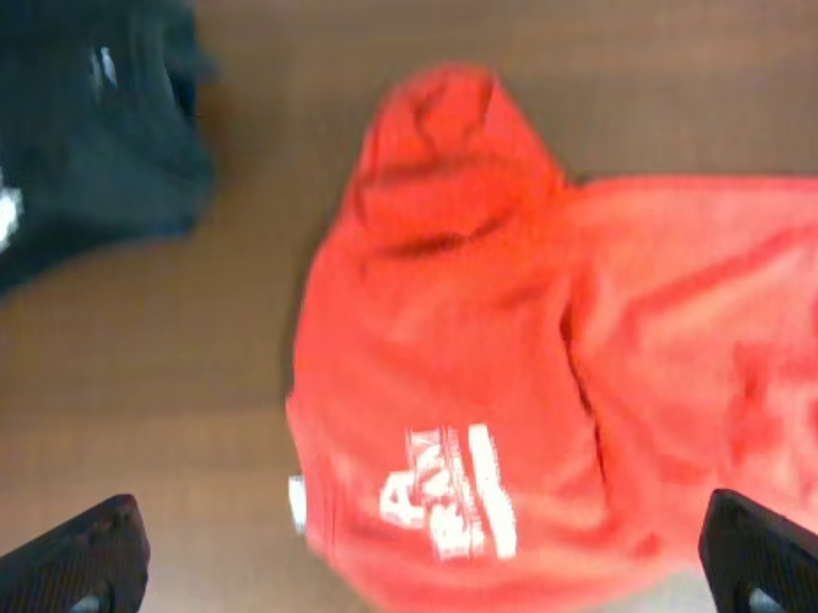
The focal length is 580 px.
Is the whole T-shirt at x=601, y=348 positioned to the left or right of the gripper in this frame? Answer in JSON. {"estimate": "right"}
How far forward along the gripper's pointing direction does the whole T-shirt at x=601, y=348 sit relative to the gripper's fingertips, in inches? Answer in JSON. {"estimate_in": 14.0}
